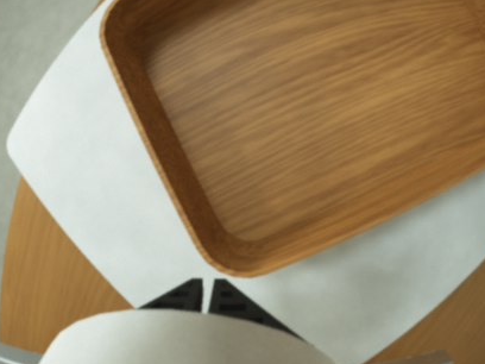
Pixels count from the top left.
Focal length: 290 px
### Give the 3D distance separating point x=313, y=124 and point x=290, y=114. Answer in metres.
0.016 metres

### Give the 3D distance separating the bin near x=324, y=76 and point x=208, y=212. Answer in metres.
0.121 metres

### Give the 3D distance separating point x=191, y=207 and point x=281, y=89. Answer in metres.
0.099 metres

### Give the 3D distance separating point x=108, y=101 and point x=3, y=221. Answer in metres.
1.167 metres

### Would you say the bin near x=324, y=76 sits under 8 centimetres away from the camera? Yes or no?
no

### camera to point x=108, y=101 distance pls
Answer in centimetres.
20.2 centimetres

